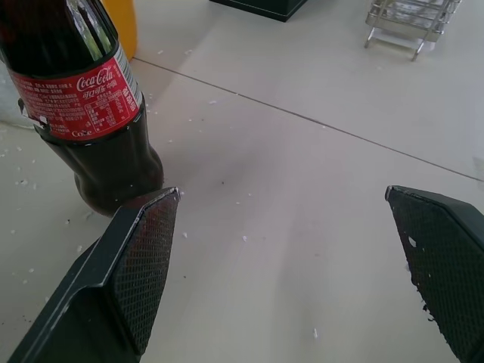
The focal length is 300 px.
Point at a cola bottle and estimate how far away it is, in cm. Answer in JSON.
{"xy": [63, 54], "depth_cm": 11.8}
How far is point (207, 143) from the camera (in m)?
0.255
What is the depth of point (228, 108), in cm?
28.6
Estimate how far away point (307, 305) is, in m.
0.178
